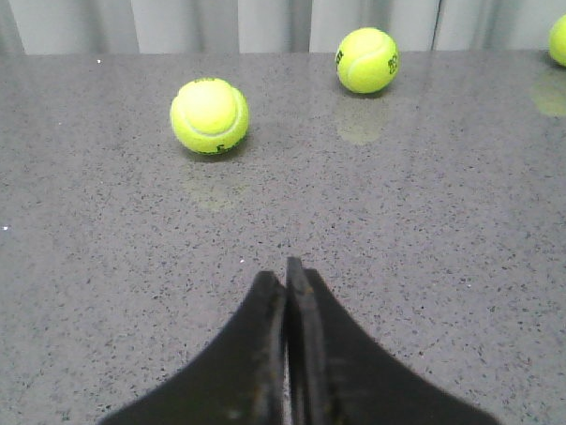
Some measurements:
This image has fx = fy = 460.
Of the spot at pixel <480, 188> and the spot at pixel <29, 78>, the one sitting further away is the spot at pixel <29, 78>.
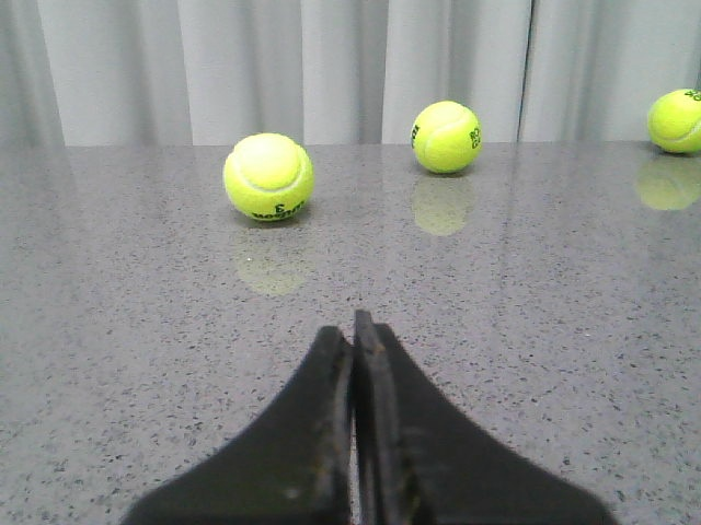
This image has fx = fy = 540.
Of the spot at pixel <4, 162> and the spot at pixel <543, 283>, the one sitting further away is the spot at pixel <4, 162>.
